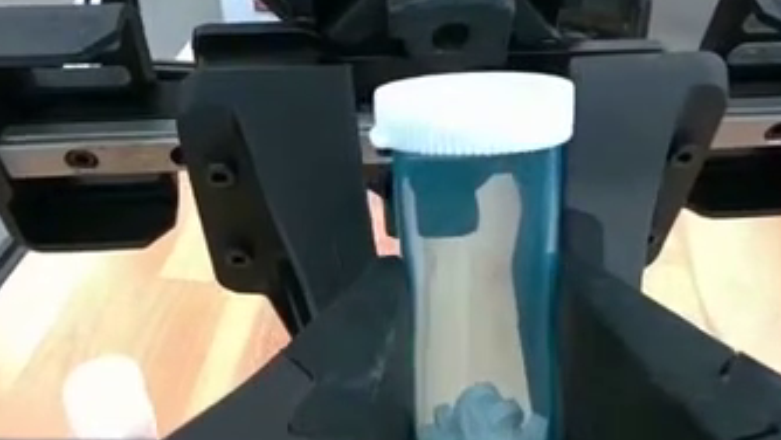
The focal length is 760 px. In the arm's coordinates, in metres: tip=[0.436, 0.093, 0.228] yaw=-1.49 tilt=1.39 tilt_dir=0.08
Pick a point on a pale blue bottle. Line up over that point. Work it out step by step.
Pale blue bottle: at (471, 326)
Where the gripper would land: (475, 284)
Offset right in the picture ≈ -0.002 m
Offset up in the picture ≈ -0.011 m
Picture right, in the arm's axes = (cos(yaw), sin(yaw)) = (cos(-1.49), sin(-1.49)) = (0.081, -0.997)
Picture up, in the arm's axes = (-sin(yaw), cos(yaw)) = (0.997, 0.081)
Move = offset right × picture right + offset up × picture up = -0.002 × (0.081, -0.997) + (-0.011) × (0.997, 0.081) = (-0.011, 0.001) m
Target = tip + move = (0.436, 0.093) + (-0.011, 0.001) = (0.425, 0.094) m
Distance to move = √((-0.011)² + 0.001²) = 0.011 m
Lined up before moving (within 0.02 m)? 0.011 < 0.02, so yes
